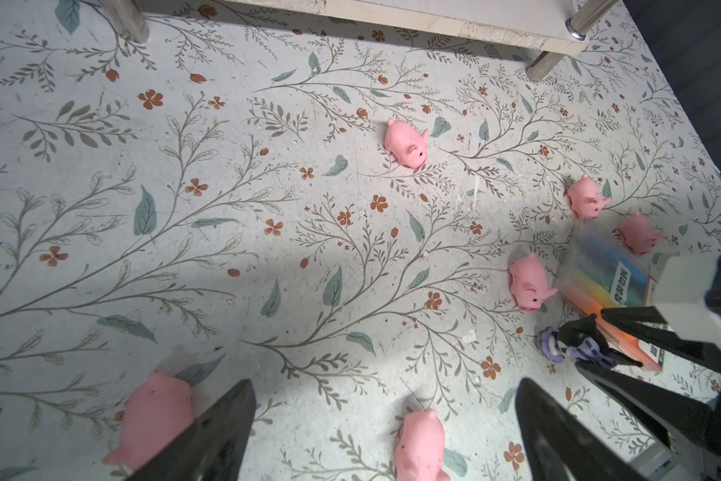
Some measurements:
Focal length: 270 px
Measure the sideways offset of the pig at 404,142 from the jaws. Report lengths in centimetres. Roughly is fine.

Right 2 cm.

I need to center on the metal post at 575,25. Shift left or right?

Right.

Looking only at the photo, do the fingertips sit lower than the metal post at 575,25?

Yes.

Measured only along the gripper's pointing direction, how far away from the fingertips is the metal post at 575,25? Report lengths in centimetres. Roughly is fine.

~33 cm.

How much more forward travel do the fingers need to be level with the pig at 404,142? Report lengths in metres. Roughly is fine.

~0.20 m.

